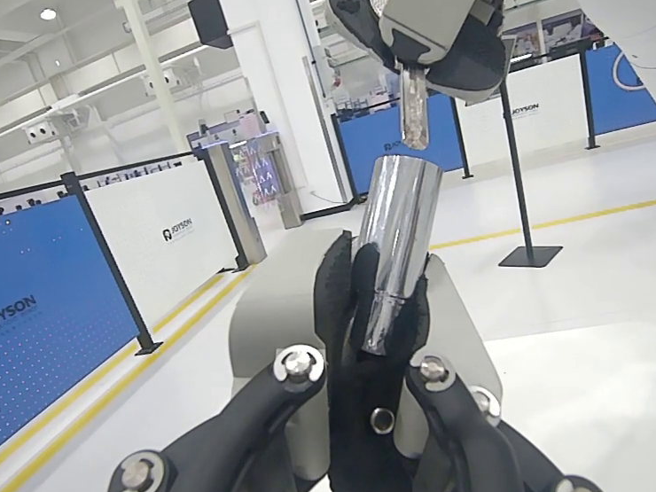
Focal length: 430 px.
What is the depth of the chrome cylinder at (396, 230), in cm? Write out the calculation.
True span ≈ 5.2 cm
Edges: (373, 353), (410, 156)
Apparent span = sqrt((410 - 373)^2 + (353 - 156)^2) = 200 px
Depth = focal length * true span / apparent span = 430 * 5.2 / 200 = 11.2 cm
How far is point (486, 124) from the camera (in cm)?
491.6
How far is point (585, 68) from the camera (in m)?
4.51
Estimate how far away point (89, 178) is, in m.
2.58
